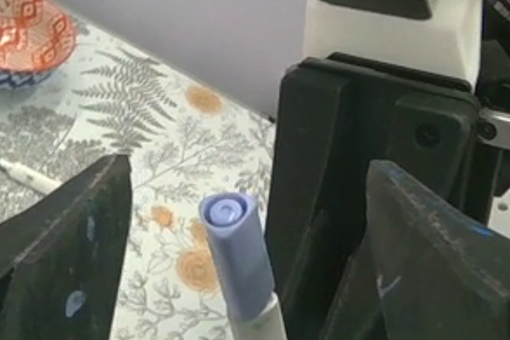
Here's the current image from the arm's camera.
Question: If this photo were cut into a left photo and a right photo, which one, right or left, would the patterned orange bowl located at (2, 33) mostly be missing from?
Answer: right

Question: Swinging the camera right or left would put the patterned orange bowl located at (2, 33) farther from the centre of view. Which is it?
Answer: right

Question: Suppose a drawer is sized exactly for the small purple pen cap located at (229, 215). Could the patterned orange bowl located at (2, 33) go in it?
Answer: no

